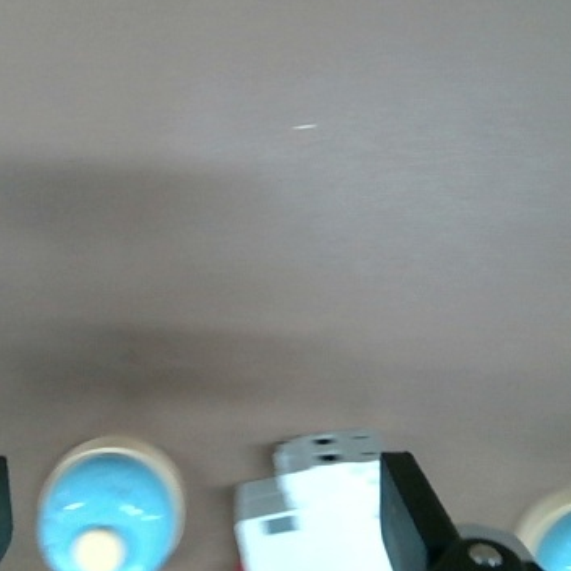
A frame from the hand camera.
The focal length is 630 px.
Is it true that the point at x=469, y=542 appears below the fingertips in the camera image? Yes.
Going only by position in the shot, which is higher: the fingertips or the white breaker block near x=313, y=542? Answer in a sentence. In the shot, the fingertips appear higher than the white breaker block near x=313, y=542.
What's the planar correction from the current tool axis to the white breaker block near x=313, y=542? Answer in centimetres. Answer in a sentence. To center the white breaker block near x=313, y=542 on the tool axis, the gripper moves 4.4 centimetres right and 8.0 centimetres down.
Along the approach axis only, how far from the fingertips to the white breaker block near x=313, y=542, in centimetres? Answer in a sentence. The white breaker block near x=313, y=542 lies ahead of the gripper tips, along the gripper axis, by 9.0 centimetres.
